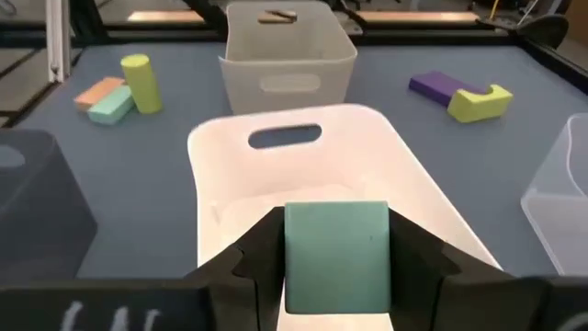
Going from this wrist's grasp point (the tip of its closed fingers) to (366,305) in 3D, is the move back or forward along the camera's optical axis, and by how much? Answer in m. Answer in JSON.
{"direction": "back", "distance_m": 0.029}

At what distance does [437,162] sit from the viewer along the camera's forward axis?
0.983 ft

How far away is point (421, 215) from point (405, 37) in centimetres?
42.1

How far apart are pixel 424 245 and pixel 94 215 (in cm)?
26.2

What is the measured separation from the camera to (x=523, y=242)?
0.768 ft

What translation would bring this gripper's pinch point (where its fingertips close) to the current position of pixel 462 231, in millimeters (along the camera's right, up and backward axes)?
(71, -13, -35)

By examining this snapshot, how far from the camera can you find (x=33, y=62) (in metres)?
0.448

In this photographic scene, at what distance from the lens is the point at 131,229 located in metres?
0.235

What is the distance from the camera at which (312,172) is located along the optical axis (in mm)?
263

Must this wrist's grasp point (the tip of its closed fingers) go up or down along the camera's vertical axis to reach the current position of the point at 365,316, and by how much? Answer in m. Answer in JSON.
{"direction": "down", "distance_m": 0.079}

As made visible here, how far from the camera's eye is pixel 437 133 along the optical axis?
0.333 m

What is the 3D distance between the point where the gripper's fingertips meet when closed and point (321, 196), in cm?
14.9

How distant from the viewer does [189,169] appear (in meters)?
0.284

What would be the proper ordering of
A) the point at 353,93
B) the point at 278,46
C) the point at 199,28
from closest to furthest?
the point at 353,93
the point at 278,46
the point at 199,28

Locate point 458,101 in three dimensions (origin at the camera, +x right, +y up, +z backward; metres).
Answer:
(0.192, 0.076, -0.344)

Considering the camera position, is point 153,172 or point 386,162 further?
point 153,172

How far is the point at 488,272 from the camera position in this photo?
6.0cm

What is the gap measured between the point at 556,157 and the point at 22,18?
74.0 centimetres

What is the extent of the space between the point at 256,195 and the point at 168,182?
3.36 inches

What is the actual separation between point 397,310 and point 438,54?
0.502 meters

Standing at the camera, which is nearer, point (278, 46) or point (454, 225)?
point (454, 225)

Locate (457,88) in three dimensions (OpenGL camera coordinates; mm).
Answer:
(208, 100, -378)

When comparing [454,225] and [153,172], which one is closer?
[454,225]

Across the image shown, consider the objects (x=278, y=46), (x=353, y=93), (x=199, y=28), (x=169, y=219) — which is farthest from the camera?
(x=199, y=28)

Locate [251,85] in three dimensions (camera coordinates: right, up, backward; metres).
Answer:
(-0.042, 0.079, -0.289)

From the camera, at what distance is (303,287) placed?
8.1 cm

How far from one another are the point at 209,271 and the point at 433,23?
2.006 feet
